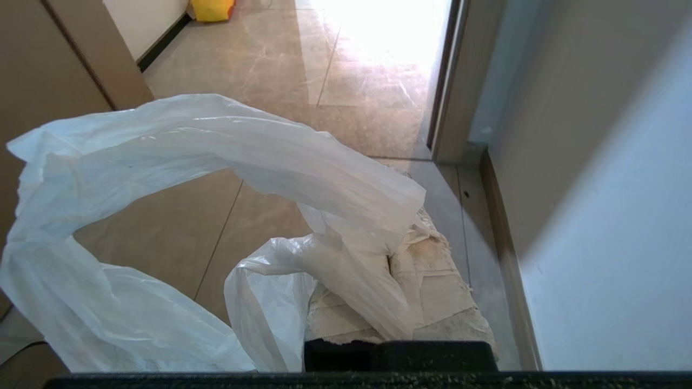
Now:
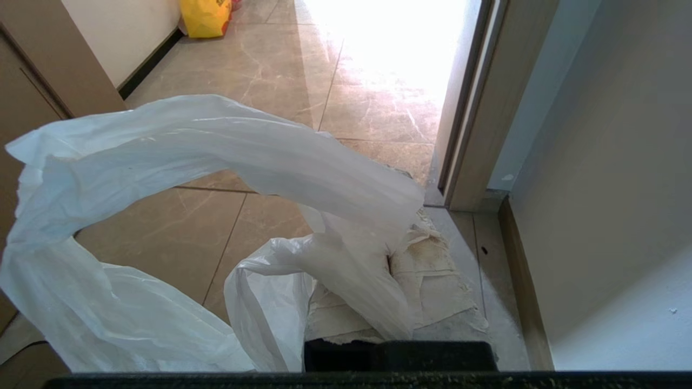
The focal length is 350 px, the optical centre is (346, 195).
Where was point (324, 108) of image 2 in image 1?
[323, 81]
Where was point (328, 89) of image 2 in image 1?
[327, 65]
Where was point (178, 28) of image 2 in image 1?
[187, 12]
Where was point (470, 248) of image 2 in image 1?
[453, 193]
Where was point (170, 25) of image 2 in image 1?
[179, 10]
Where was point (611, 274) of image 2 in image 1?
[559, 181]
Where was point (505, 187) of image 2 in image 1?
[484, 139]
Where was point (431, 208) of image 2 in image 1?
[421, 161]
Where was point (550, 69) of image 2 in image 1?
[516, 26]
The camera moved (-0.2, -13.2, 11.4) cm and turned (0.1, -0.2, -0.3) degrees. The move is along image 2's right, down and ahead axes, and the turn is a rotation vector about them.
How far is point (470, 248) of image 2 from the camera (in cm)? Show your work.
Match in image 1: (453, 193)
Lens distortion: small
With the camera's turn undone = (453, 193) rotated by (-0.1, 0.2, 0.3) degrees = (454, 194)
Parallax in y = 194 - 248 = -54 px
Pixels from centre = 194 - 195 = -1 px
Depth = (focal length * move down - pixels from centre * move ahead) / parallax = (350 * (-13.2) - (-1) * 11.4) / (-54) = (-4620 - (-11.4)) / (-54) = -4608.6 / (-54) = 85.3 cm
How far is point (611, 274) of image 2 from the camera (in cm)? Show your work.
Match in image 1: (559, 181)
Lens distortion: small
With the camera's turn undone = (559, 181) rotated by (-0.1, 0.2, 0.3) degrees = (561, 183)
Parallax in y = 183 - 274 = -91 px
Pixels from centre = 183 - 195 = -12 px
Depth = (focal length * move down - pixels from centre * move ahead) / parallax = (350 * (-13.2) - (-12) * 11.4) / (-91) = (-4620 - (-136.8)) / (-91) = -4483.2 / (-91) = 49.3 cm
